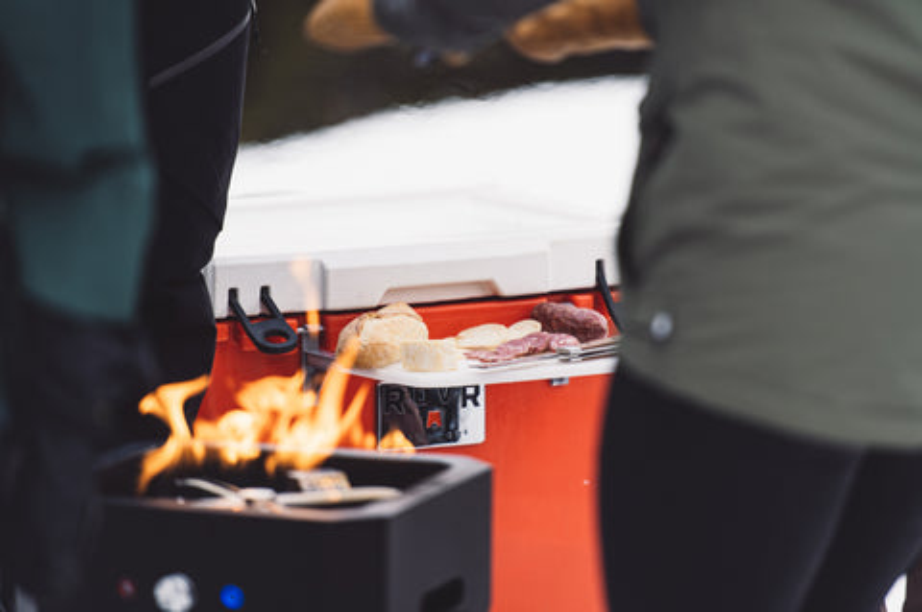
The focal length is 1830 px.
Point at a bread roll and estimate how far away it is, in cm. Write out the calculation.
Location: (383, 334)
Endpoints: (337, 353), (421, 317)
Size in pixels = sqrt((421 - 337)^2 + (353 - 317)^2) = 91 px
Real size ≈ 12.0 cm
Distance from the camera = focal length * real size / size in pixels = 1830 * 12.0 / 91 = 241.3 cm
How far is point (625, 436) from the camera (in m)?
1.55
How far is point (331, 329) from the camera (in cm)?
247.0
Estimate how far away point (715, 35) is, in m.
1.50
